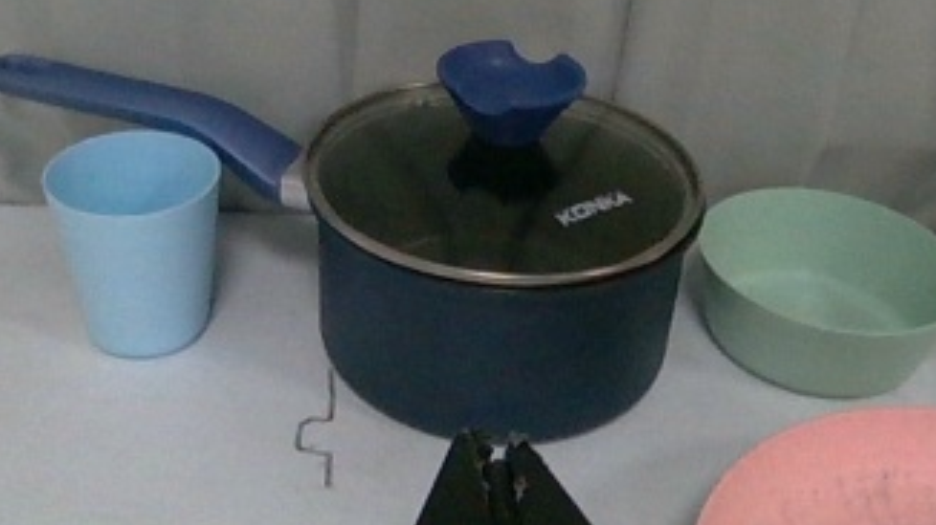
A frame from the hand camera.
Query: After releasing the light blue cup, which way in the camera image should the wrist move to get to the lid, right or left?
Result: right
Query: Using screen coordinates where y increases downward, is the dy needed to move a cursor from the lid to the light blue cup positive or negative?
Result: positive
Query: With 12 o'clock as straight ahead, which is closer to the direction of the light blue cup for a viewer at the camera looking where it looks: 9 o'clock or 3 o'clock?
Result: 9 o'clock
